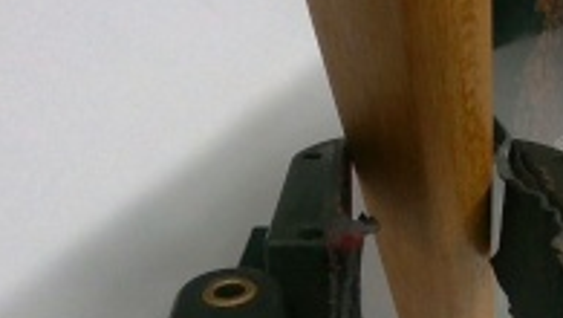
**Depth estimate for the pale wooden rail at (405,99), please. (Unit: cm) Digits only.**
7.9

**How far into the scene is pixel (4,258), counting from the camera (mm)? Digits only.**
195

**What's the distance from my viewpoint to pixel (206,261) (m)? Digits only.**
0.198

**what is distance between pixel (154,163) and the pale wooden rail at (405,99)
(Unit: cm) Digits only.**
15.4

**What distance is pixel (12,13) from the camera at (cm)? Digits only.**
26.3

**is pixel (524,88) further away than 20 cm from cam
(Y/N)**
N

